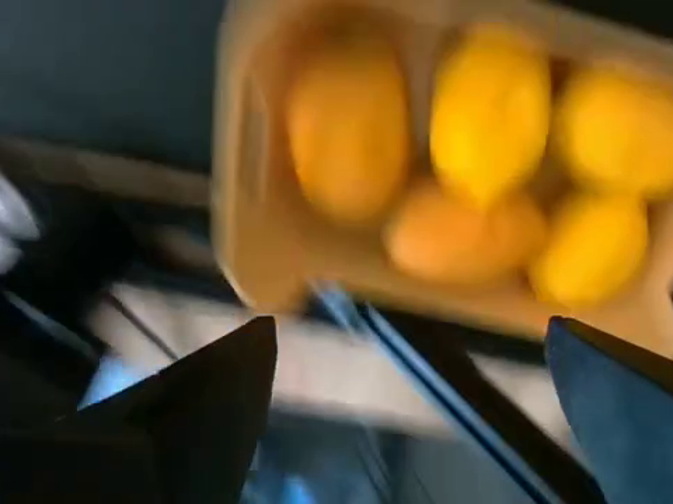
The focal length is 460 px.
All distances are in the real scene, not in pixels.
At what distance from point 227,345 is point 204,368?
0.011 metres

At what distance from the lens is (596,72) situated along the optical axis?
0.173m

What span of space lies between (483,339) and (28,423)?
248mm

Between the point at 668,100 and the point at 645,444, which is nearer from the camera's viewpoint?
the point at 645,444

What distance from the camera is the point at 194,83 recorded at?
0.764 feet

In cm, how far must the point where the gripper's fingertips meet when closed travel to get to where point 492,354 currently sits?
23.2

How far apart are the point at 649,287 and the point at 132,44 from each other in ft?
0.935

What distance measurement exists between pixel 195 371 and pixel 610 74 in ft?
0.610

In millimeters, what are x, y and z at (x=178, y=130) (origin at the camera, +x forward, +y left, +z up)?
(251, 84, 65)

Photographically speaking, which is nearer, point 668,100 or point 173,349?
point 668,100

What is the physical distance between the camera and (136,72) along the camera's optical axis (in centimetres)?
23.3

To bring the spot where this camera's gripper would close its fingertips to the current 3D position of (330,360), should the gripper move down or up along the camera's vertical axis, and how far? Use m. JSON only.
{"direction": "down", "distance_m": 0.067}

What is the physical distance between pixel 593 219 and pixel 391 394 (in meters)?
0.236

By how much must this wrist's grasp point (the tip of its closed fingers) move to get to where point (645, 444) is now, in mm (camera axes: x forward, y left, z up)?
(-40, -31, -11)

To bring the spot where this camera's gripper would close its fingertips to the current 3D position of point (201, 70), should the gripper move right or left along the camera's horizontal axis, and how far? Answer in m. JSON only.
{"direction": "left", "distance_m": 0.085}

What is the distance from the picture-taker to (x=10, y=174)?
238 millimetres

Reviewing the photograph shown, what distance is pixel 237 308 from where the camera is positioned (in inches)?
12.82

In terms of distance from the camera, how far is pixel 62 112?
0.832 feet

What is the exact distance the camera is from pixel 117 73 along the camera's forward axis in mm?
235

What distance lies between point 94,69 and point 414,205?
0.568 feet

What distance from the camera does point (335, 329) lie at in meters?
0.338

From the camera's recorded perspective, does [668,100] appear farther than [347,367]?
No

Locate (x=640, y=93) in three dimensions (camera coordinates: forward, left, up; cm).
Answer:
(17.0, -12.0, 6.3)

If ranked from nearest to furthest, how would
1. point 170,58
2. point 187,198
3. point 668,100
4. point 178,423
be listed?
point 178,423 → point 668,100 → point 170,58 → point 187,198

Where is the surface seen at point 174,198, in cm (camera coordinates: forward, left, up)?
(26.9, 9.3, 3.1)

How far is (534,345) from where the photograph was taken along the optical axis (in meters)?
0.301

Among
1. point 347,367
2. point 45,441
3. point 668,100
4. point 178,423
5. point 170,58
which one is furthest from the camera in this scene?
point 347,367
